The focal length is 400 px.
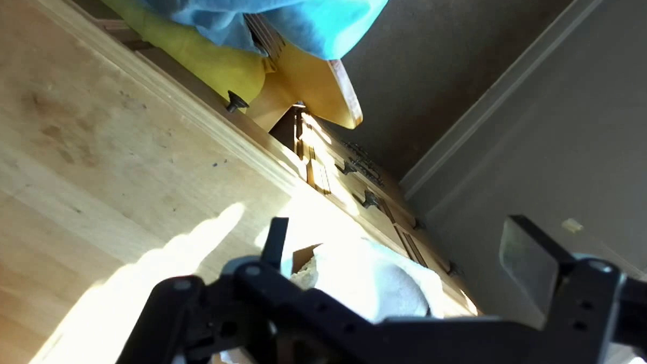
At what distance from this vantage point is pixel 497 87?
1107 mm

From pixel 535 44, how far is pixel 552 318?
1197 millimetres

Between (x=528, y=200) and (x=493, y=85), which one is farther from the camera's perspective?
(x=493, y=85)

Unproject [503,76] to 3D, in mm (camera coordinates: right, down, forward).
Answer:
(506, -296, 1111)

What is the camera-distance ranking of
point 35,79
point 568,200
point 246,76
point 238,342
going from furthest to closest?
1. point 568,200
2. point 246,76
3. point 35,79
4. point 238,342

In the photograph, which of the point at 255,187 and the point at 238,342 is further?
the point at 255,187

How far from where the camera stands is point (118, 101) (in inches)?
14.73

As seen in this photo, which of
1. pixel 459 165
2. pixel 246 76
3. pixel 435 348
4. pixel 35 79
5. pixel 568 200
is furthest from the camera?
pixel 459 165

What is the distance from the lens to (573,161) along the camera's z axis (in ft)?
2.418

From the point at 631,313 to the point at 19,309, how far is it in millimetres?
565

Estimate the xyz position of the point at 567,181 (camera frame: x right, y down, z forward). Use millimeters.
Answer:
(445, -1, 721)

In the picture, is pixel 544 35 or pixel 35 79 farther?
pixel 544 35

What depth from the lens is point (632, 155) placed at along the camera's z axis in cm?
64.8

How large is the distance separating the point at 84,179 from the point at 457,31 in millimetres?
1000

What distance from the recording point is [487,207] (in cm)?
84.7

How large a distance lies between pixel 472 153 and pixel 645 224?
1.561 ft

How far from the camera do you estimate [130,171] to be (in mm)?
402

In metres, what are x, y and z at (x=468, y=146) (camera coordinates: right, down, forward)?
(0.385, -0.094, 1.049)

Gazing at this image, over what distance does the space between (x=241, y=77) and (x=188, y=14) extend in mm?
118

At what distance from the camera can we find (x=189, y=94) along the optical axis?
0.398 metres

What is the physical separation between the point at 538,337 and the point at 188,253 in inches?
16.23

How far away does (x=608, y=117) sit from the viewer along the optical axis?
733mm

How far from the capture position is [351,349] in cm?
7.8
